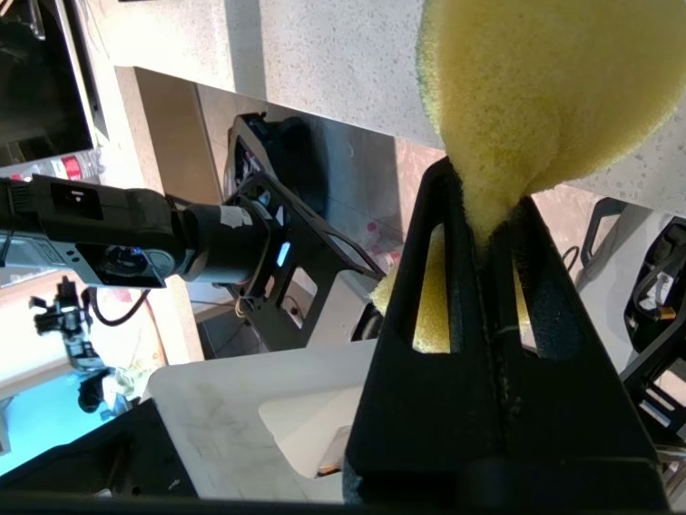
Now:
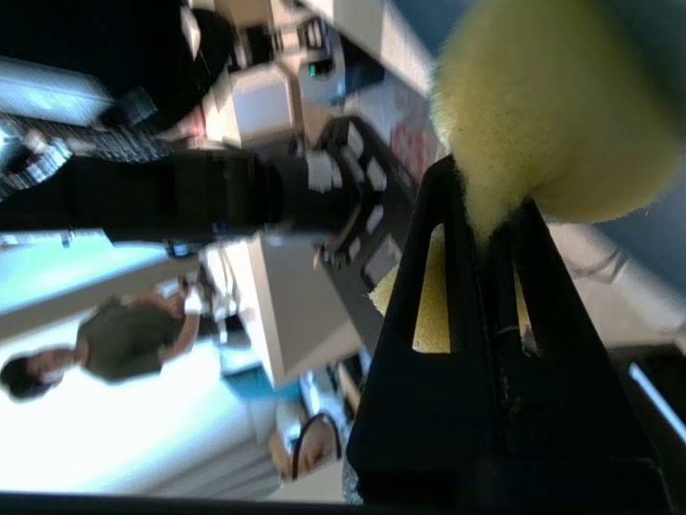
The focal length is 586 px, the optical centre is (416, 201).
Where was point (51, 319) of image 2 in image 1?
out of view
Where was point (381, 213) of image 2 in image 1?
[288, 249]
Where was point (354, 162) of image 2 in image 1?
[262, 207]
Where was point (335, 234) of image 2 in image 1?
[249, 271]
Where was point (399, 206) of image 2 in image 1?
[306, 241]
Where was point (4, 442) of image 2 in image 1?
out of view
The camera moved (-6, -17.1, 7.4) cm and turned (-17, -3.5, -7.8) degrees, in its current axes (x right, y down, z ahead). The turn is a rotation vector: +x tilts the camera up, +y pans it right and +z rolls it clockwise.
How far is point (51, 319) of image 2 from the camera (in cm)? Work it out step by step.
In image 1: out of view, so can't triangulate
Depth by eye: about 346.8 cm
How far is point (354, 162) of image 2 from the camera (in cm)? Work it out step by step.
In image 1: (262, 207)
Lens distortion: small
Corrected for the turn = (262, 207) rotated by (17, 3.5, 7.8) degrees = (306, 10)
Shift in y = 10 - 162 = -152 px
Pixels from centre = 10 - 201 = -191 px
Depth = (focal length * move down - pixels from centre * move ahead) / shift = (586 * (-17.1) - (-191) * 7.4) / (-152) = (-10020.6 - (-1413.4)) / (-152) = -8607.2 / (-152) = 56.6 cm
